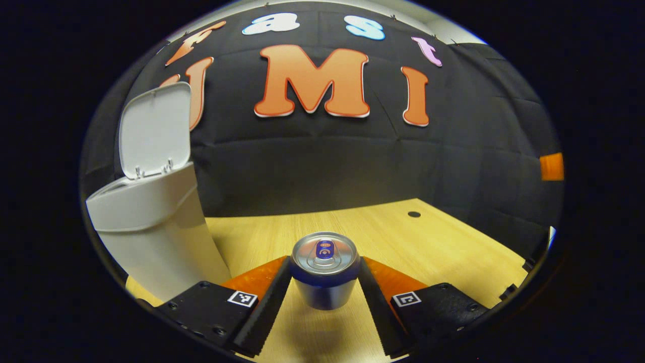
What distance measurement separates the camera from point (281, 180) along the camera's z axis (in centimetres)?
55.1

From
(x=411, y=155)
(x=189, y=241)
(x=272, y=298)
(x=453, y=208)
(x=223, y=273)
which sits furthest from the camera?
(x=453, y=208)

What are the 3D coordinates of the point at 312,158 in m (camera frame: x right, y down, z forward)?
(-0.030, -0.096, 0.540)

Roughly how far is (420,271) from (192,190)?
517 millimetres

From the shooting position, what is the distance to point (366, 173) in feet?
1.986

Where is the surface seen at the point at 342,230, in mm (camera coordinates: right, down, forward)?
(69, 178, 510)

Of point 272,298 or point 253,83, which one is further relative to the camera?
point 253,83

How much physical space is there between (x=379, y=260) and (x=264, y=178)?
1.518 feet

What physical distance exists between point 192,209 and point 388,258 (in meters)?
0.450

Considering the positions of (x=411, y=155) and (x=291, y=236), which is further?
(x=411, y=155)

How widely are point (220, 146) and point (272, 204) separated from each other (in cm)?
30.6

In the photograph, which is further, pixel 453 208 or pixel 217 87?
pixel 453 208

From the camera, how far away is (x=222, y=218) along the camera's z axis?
1.853 ft

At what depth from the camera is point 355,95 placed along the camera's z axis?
0.462 metres

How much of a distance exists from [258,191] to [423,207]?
0.706m

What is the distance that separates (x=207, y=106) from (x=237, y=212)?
46.7cm

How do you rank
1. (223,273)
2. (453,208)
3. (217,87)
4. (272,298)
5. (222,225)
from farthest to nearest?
1. (453,208)
2. (222,225)
3. (217,87)
4. (223,273)
5. (272,298)

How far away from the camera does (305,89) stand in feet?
1.414

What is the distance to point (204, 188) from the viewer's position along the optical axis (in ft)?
1.634

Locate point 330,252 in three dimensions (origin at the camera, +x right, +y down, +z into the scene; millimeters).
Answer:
(8, 66, 124)

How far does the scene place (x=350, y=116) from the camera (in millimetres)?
493

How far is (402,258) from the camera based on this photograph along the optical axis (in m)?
0.344

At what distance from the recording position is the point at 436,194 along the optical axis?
74.3cm
